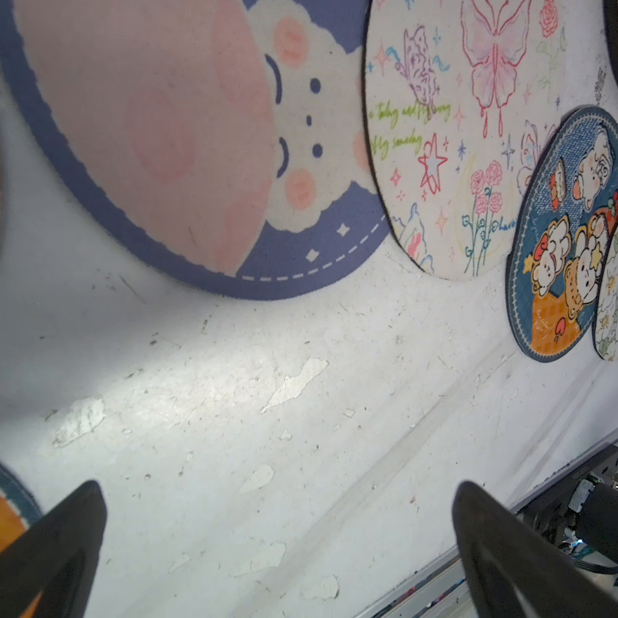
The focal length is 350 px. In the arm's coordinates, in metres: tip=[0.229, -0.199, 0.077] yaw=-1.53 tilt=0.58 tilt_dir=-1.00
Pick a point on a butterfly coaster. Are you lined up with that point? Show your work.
Butterfly coaster: pixel (464, 65)
Going straight down, the gripper lands at: (216, 408)
Gap right in the image ≈ 0.135 m
Gap up in the image ≈ 0.146 m
Image right, in the arm's axes = (cos(yaw), sin(yaw)) = (cos(-1.53), sin(-1.53)) = (0.041, -0.999)
Image up, in the arm's axes = (-sin(yaw), cos(yaw)) = (0.999, 0.041)
Move = gap right · image right + gap up · image up = 0.135 · (0.041, -0.999) + 0.146 · (0.999, 0.041) = (0.151, -0.129) m
New position = tip + move = (0.229, -0.199) + (0.151, -0.129) = (0.380, -0.328) m
Length of the move = √(0.151² + (-0.129)²) = 0.199 m
Lined up (within 0.02 m)? 0.199 ≥ 0.02, so no
